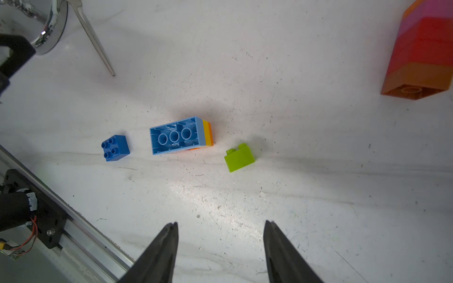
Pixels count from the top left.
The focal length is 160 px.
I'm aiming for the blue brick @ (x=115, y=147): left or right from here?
Left
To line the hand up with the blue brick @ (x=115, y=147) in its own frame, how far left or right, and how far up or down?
Left: 0.168 m, down: 0.033 m
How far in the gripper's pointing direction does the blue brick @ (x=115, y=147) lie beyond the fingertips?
0.157 m
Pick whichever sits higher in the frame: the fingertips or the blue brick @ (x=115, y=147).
The blue brick @ (x=115, y=147)
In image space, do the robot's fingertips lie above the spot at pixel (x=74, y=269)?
Yes
